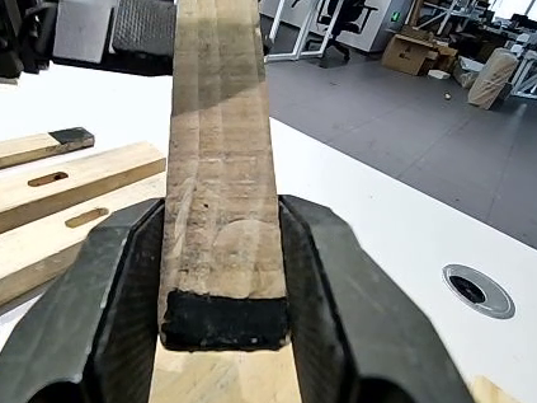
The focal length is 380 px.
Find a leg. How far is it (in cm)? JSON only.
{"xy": [218, 136], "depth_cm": 11.2}
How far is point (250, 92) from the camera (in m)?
0.12
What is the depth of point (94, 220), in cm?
26.2
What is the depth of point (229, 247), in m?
0.09
